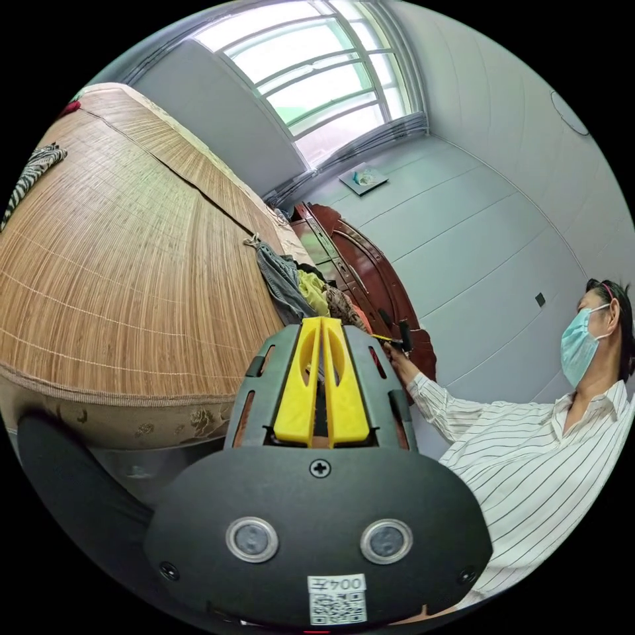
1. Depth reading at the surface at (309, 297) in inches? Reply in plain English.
29.3 inches.
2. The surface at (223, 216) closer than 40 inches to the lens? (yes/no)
Yes
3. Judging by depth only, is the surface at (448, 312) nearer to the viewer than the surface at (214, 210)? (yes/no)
No
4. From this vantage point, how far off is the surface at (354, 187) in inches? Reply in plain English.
Around 78.2 inches.
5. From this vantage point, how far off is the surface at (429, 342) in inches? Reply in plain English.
Approximately 52.1 inches.
